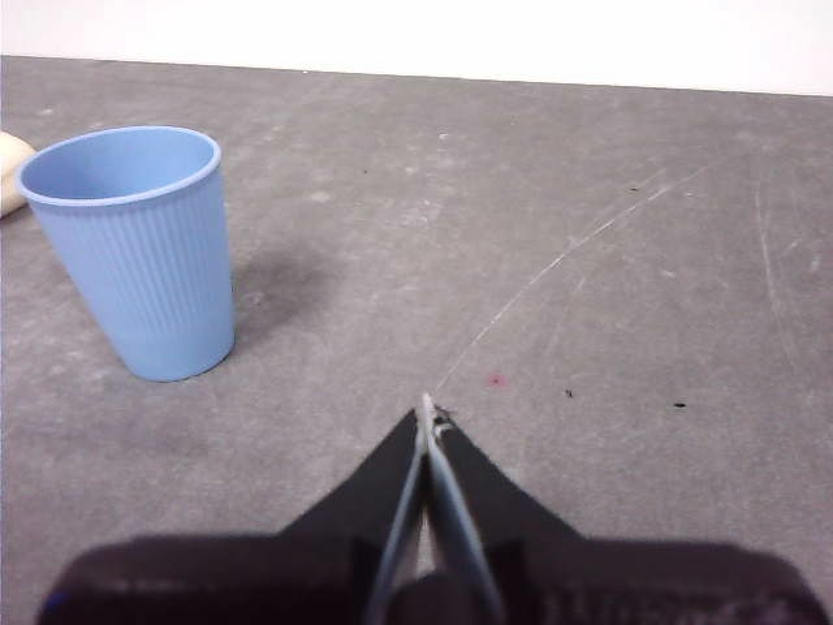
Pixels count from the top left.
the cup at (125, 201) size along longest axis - 120 millimeters
